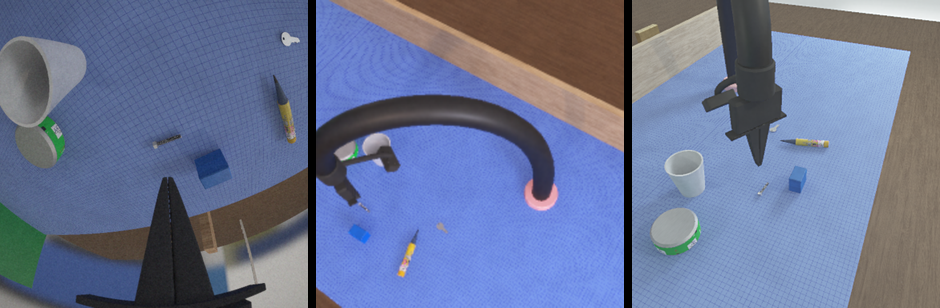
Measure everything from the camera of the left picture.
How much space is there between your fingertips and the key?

roughly 8.6 inches

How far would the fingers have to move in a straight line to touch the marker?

roughly 7.2 inches

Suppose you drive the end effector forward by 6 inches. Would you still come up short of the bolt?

nope

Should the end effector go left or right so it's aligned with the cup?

left

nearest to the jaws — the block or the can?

the block

